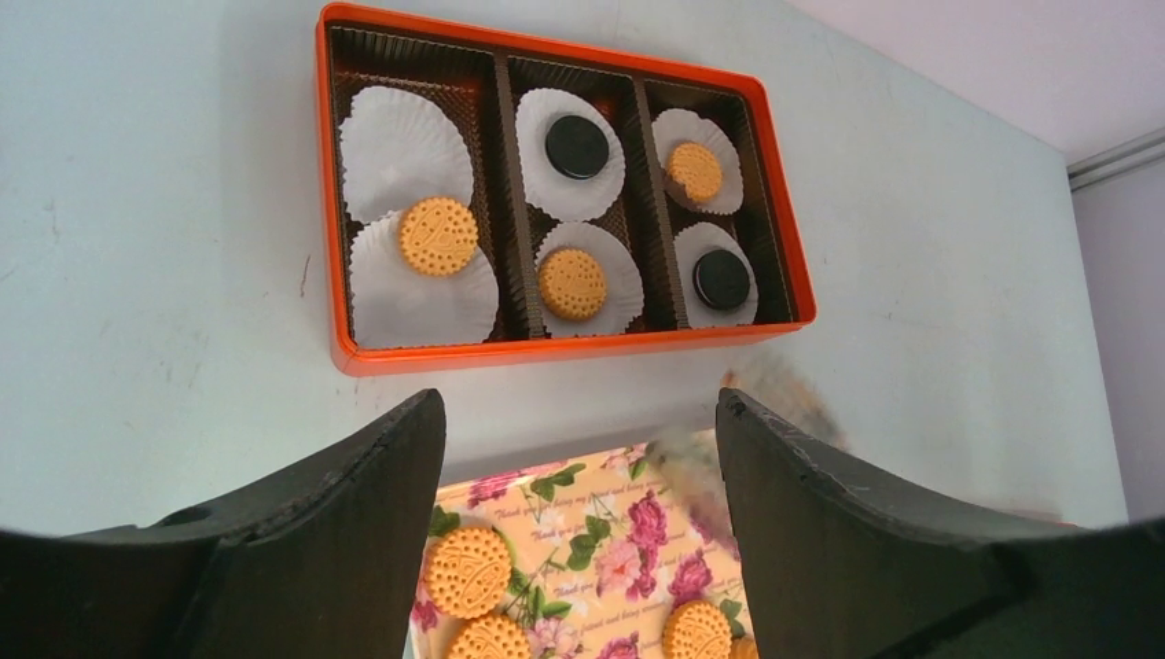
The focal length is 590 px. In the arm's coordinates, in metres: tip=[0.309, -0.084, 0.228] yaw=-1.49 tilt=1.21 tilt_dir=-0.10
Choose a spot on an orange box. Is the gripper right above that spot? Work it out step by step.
Orange box: at (636, 85)
Spot straight below the gripper: (419, 459)
Gap right in the picture ≈ 0.122 m
Gap up in the picture ≈ 0.258 m
Picture right, in the arm's axes = (cos(yaw), sin(yaw)) = (cos(-1.49), sin(-1.49)) = (0.081, -0.997)
Picture up, in the arm's axes = (-sin(yaw), cos(yaw)) = (0.997, 0.081)
Move = gap right · picture right + gap up · picture up = 0.122 · (0.081, -0.997) + 0.258 · (0.997, 0.081) = (0.267, -0.101) m
New position = tip + move = (0.309, -0.084) + (0.267, -0.101) = (0.576, -0.185) m
Length of the move = √(0.267² + (-0.101)²) = 0.285 m
Lined up (within 0.02 m)? 0.285 ≥ 0.02, so no
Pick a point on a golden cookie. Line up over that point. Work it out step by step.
Golden cookie: at (438, 225)
Spot straight below the gripper: (419, 459)
Gap right in the picture ≈ -0.004 m
Gap up in the picture ≈ 0.134 m
Picture right, in the arm's axes = (cos(yaw), sin(yaw)) = (cos(-1.49), sin(-1.49)) = (0.081, -0.997)
Picture up, in the arm's axes = (-sin(yaw), cos(yaw)) = (0.997, 0.081)
Move = gap right · picture right + gap up · picture up = -0.004 · (0.081, -0.997) + 0.134 · (0.997, 0.081) = (0.133, 0.015) m
New position = tip + move = (0.309, -0.084) + (0.133, 0.015) = (0.442, -0.069) m
Length of the move = √(0.133² + 0.015²) = 0.134 m
Lined up to begin with (within 0.02 m)? 0.134 ≥ 0.02, so no
